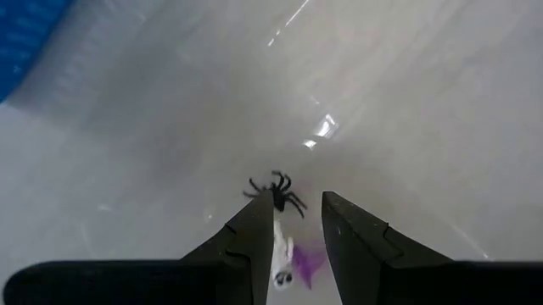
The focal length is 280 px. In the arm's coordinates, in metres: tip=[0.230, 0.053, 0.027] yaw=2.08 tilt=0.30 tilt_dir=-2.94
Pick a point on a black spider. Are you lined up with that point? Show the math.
Black spider: pixel (283, 195)
Going straight down, the gripper lands at: (287, 187)
Gap right in the image ≈ -0.002 m
Gap up in the image ≈ -0.003 m
Image right, in the arm's axes = (cos(yaw), sin(yaw)) = (cos(2.08), sin(2.08)) = (-0.487, 0.873)
Image up, in the arm's axes = (-sin(yaw), cos(yaw)) = (-0.873, -0.487)
Move = gap right * image right + gap up * image up = -0.002 * (-0.487, 0.873) + (-0.003) * (-0.873, -0.487) = (0.004, 0.000) m
Target = tip + move = (0.230, 0.053) + (0.004, 0.000) = (0.234, 0.053) m
Distance to move = sqrt(0.004^2 + 0.000^2) = 0.004 m
Lined up (within 0.02 m)? 0.004 < 0.02, so yes
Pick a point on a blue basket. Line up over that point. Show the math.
Blue basket: pixel (30, 17)
Going straight down, the gripper lands at: (287, 187)
Gap right in the image ≈ -0.104 m
Gap up in the image ≈ 0.074 m
Image right, in the arm's axes = (cos(yaw), sin(yaw)) = (cos(2.08), sin(2.08)) = (-0.487, 0.873)
Image up, in the arm's axes = (-sin(yaw), cos(yaw)) = (-0.873, -0.487)
Move = gap right * image right + gap up * image up = -0.104 * (-0.487, 0.873) + 0.074 * (-0.873, -0.487) = (-0.014, -0.127) m
Target = tip + move = (0.230, 0.053) + (-0.014, -0.127) = (0.216, -0.074) m
Distance to move = sqrt((-0.014)^2 + (-0.127)^2) = 0.128 m
Lined up before moving (within 0.02 m)? 0.128 >= 0.02, so no
